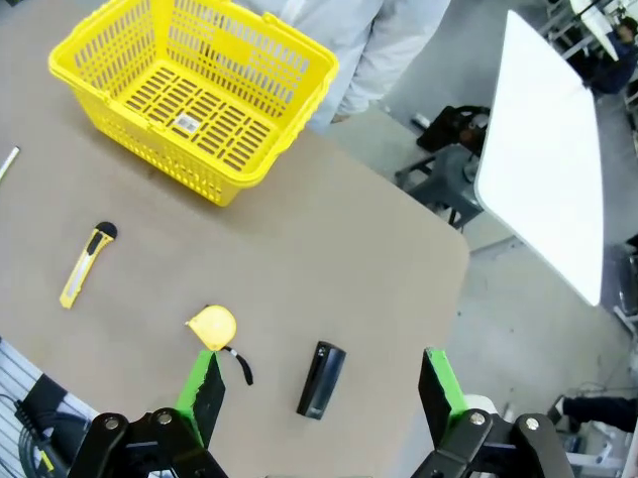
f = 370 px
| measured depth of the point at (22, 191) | 0.457 m. |
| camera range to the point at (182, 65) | 0.592 m. |
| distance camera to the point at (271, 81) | 0.558 m. |
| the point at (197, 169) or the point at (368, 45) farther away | The point at (368, 45). |
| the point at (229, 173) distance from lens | 0.387 m. |
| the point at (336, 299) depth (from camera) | 0.593 m. |
